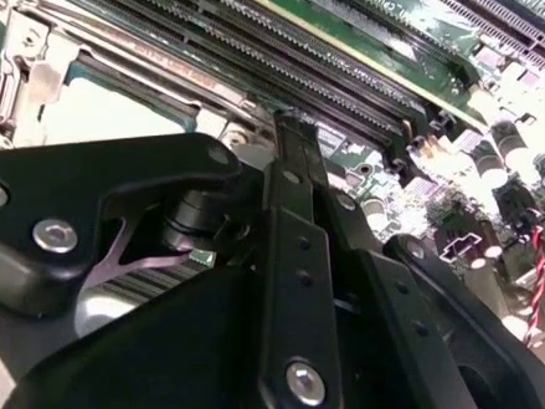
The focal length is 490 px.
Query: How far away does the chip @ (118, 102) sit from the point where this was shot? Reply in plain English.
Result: From where the picture was taken, the chip @ (118, 102) is about 148 millimetres away.
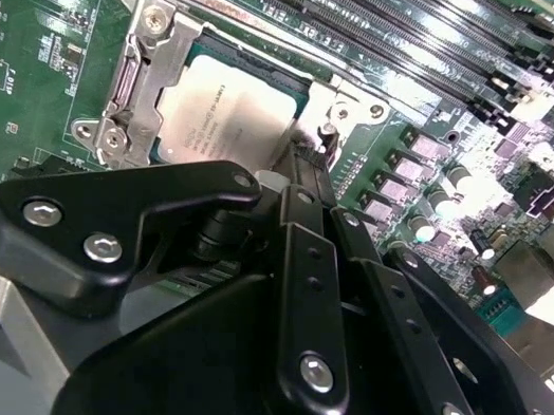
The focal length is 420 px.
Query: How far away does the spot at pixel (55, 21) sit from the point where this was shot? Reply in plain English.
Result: From where the picture was taken, the spot at pixel (55, 21) is about 134 millimetres away.
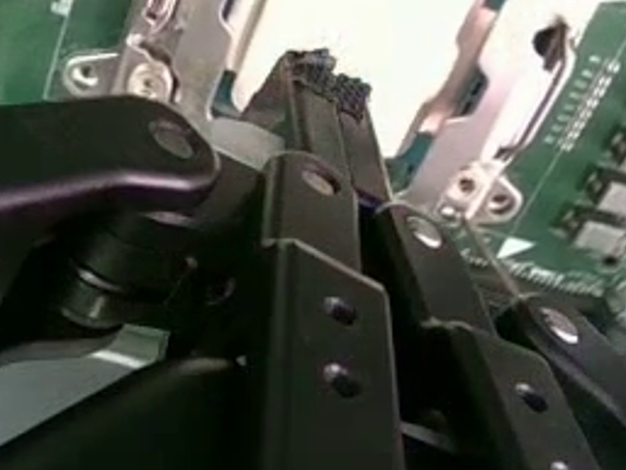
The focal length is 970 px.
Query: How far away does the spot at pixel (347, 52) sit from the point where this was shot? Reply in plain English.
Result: From where the picture was taken, the spot at pixel (347, 52) is about 184 millimetres away.
